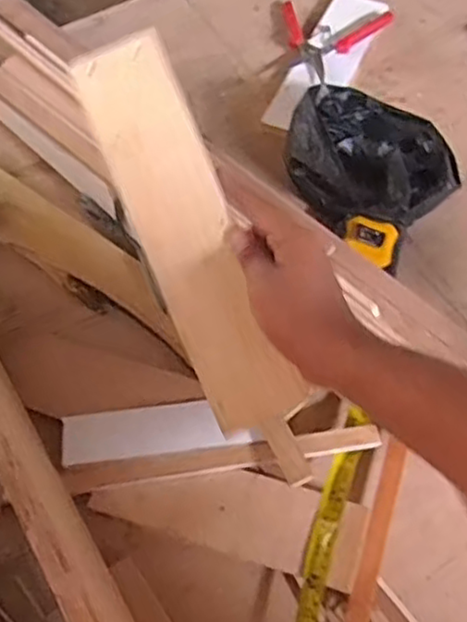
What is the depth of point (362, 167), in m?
0.743
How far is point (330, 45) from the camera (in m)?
0.933
